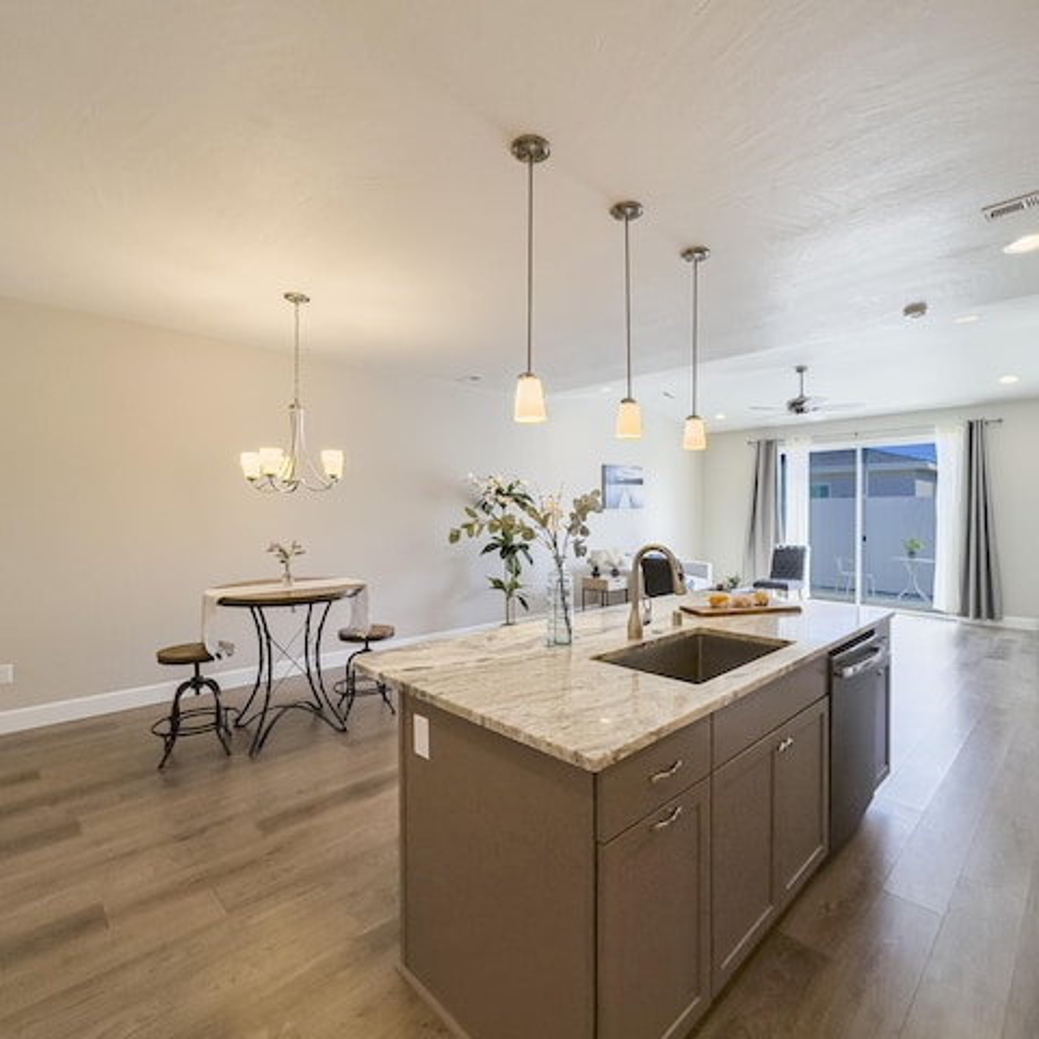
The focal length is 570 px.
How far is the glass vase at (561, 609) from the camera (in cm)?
209.8
